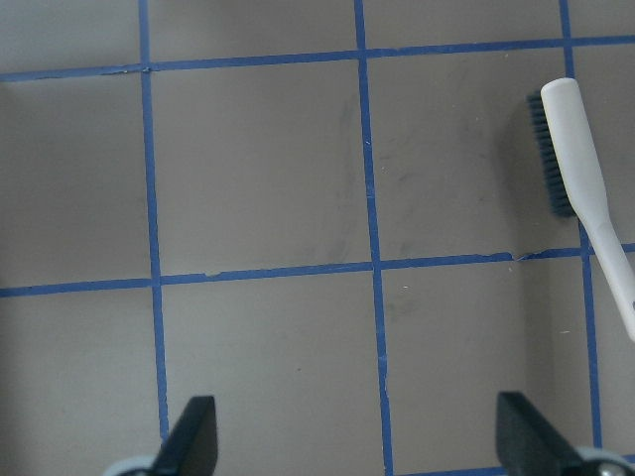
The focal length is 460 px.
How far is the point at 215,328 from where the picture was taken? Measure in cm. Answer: Somewhere near 50.8 cm.
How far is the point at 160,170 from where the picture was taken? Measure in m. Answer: Depth: 0.510 m.
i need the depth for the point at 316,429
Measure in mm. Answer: The point at 316,429 sits about 508 mm away.
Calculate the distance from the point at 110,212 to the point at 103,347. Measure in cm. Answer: I get 14.9 cm.
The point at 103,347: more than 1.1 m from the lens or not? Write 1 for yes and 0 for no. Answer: 0
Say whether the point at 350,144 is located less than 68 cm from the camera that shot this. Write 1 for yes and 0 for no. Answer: 1
